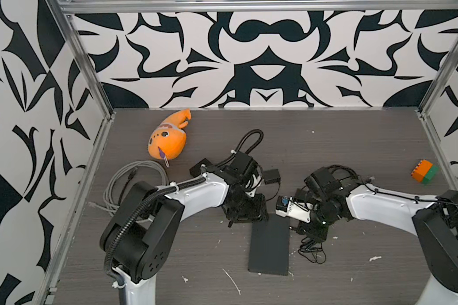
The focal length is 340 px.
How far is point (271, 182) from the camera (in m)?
1.045
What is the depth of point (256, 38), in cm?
107.8
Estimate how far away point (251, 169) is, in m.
0.817
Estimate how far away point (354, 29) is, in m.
1.053
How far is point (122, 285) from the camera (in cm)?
53.9
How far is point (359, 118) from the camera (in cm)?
127.1
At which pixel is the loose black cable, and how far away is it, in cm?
(133, 170), 105.2 cm
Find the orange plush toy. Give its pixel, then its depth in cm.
(167, 141), 103.7 cm
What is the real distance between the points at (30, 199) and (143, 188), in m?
0.518
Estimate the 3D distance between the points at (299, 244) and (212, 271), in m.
0.240
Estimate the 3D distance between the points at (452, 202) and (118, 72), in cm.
105.5
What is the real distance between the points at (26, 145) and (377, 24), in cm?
104.9
